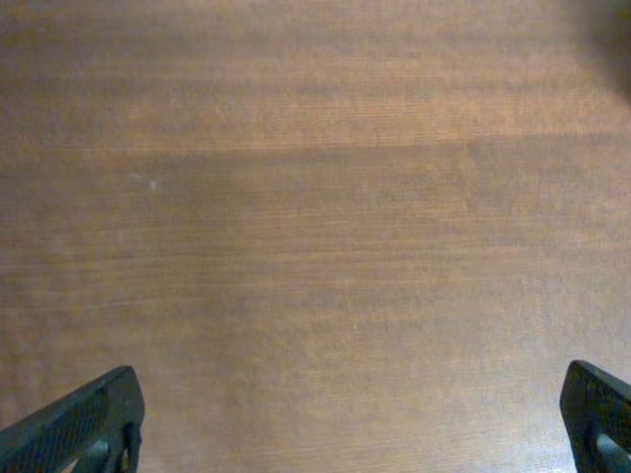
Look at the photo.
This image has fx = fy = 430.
Along the camera's viewing axis, the spot at [209, 364] is two hundred ninety-seven millimetres out.
Along the camera's viewing axis, the spot at [253, 330] is two hundred ninety-eight millimetres out.
Along the camera's viewing axis, the spot at [329, 91] is three hundred thirteen millimetres out.
